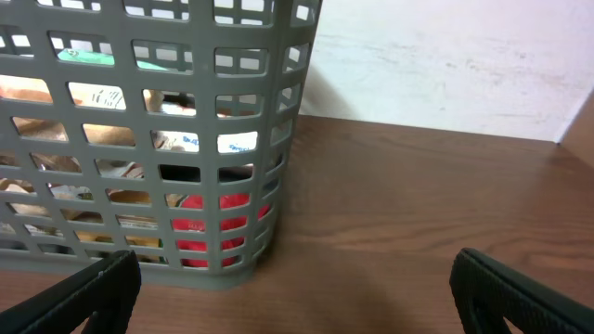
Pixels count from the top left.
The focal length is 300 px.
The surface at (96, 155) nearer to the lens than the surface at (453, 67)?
Yes
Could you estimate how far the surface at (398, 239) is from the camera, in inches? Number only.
13.7
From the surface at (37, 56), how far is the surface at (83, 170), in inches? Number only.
2.6
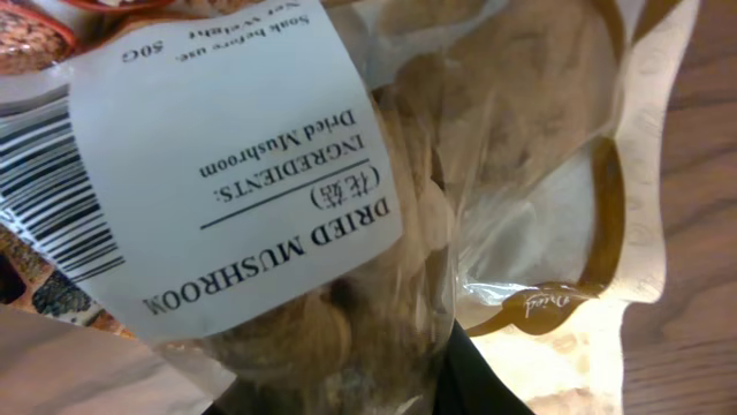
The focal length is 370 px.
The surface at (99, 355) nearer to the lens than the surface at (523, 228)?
No
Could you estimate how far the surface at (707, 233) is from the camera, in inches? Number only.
3.9
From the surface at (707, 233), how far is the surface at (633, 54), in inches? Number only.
2.1
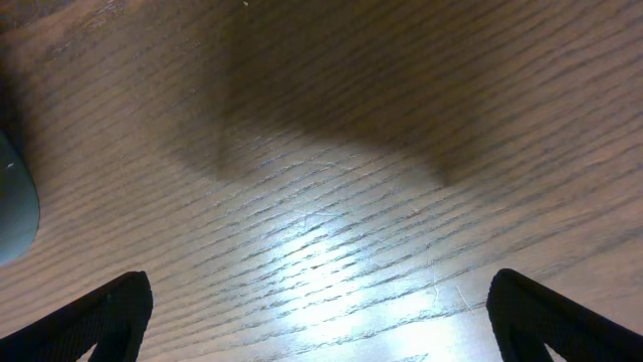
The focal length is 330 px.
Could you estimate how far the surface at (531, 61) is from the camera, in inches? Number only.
4.3
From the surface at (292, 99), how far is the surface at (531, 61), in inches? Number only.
3.3
